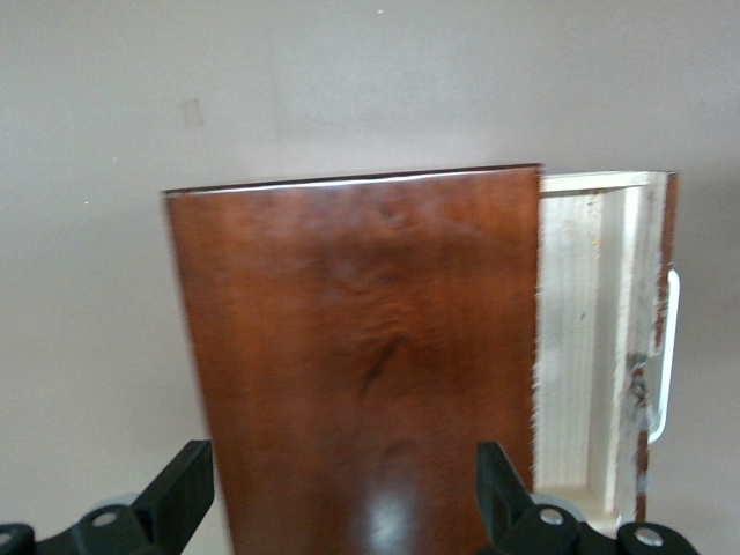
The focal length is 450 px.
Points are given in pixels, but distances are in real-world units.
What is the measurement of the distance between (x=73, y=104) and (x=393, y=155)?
0.361 m

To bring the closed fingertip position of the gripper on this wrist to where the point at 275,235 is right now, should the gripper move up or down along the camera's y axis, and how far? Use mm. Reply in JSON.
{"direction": "up", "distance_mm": 95}

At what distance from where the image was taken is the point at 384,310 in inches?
12.60

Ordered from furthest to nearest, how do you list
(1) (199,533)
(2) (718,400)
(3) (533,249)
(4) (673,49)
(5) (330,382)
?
(1) (199,533)
(2) (718,400)
(4) (673,49)
(5) (330,382)
(3) (533,249)

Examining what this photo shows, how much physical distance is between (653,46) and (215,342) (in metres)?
0.511

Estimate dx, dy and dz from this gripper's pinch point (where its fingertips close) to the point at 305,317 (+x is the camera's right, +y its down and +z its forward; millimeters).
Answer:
(-38, -37, 159)

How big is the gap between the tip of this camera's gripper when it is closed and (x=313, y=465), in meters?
0.213

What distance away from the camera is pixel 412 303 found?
0.318 m

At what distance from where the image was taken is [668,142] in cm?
47.7

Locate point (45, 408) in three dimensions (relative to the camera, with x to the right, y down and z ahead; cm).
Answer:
(-44.1, 17.0, 59.7)

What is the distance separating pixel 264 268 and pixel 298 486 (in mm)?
182

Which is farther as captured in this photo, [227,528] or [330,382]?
[227,528]

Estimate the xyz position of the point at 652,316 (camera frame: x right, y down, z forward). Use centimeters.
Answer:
(21.4, 2.6, 34.0)

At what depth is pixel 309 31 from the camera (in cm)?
46.6

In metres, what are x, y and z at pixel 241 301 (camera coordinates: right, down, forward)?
(-0.095, 0.013, 0.322)

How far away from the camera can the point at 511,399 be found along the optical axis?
0.335m

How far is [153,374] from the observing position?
0.577 metres

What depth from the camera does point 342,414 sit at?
0.343m

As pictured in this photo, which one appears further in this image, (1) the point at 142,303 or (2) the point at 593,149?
(1) the point at 142,303

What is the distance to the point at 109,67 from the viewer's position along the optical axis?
483mm

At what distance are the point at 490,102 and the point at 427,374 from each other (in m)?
0.309

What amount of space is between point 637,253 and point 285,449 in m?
0.315

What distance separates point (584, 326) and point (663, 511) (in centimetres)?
38.1

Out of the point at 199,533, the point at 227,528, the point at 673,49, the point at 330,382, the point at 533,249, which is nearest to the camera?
the point at 533,249

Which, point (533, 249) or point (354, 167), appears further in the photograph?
point (354, 167)

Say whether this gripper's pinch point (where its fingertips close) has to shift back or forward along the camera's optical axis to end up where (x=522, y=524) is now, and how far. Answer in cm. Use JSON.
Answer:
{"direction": "back", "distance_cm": 6.3}

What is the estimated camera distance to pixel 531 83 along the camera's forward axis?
1.542 feet
